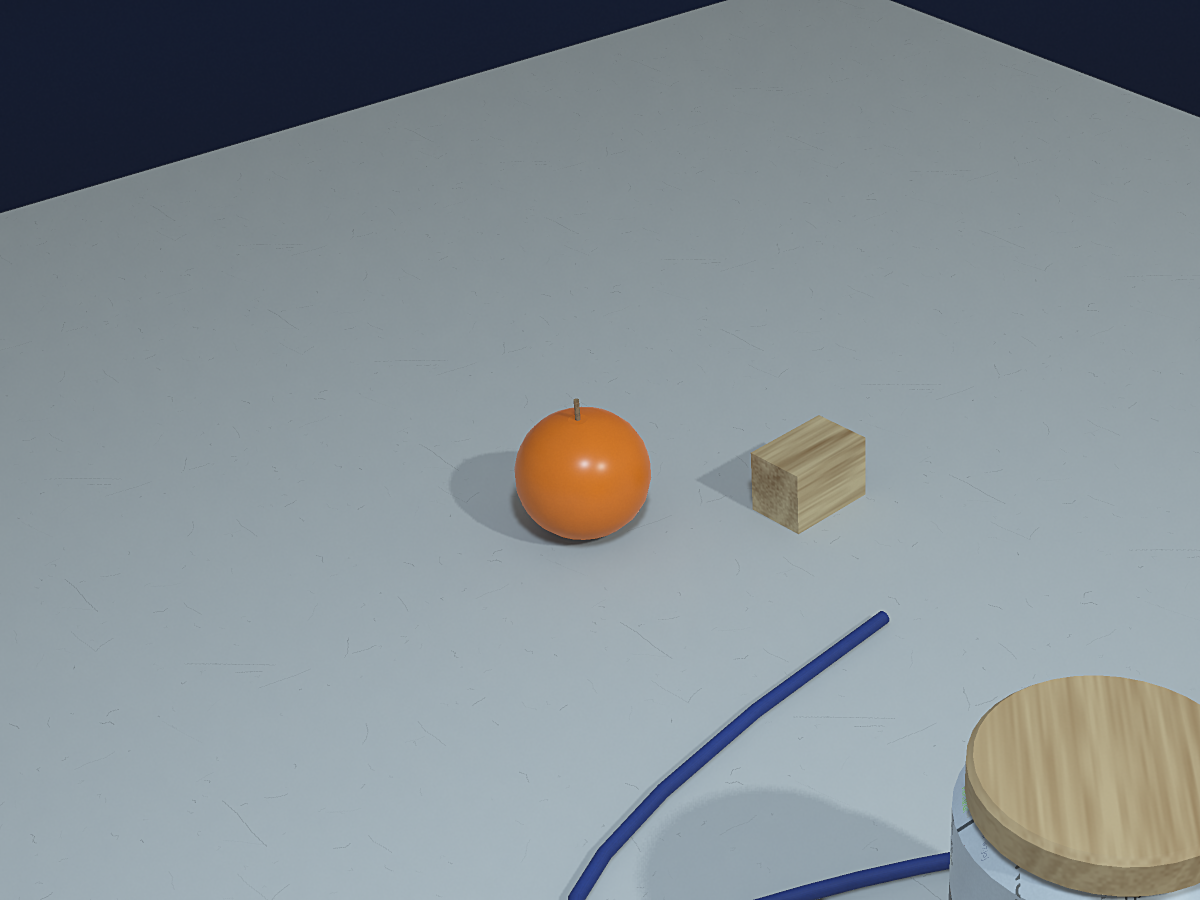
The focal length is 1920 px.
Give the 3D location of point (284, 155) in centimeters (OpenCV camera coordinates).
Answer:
(-21.1, -19.7, 128.7)

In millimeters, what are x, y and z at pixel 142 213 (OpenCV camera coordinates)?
(-291, -151, 1223)

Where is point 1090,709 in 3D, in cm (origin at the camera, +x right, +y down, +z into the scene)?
(14.6, 7.7, 57.3)

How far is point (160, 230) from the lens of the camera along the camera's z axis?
1199 mm

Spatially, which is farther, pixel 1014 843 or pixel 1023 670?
pixel 1023 670

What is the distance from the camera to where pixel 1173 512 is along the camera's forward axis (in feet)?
2.839

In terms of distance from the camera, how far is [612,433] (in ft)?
2.806

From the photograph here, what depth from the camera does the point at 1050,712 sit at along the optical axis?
0.573 m

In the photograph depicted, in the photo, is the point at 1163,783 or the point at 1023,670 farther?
the point at 1023,670

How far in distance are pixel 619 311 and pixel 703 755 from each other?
1.243ft

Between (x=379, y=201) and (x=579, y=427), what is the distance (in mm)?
408

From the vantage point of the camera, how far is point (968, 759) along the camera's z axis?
1.837 ft

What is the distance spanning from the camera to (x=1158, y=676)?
77.0 cm

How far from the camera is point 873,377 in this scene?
98.5 centimetres

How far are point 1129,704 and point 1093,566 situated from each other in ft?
0.883

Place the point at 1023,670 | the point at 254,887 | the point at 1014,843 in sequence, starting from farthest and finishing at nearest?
the point at 1023,670 → the point at 254,887 → the point at 1014,843

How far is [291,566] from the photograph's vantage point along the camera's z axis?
87.9 centimetres

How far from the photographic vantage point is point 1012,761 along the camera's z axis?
0.556 metres

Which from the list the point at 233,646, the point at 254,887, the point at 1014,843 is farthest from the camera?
the point at 233,646

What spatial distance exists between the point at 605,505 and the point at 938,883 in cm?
24.2

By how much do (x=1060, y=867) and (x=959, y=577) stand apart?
315mm

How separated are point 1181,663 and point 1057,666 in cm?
4.9
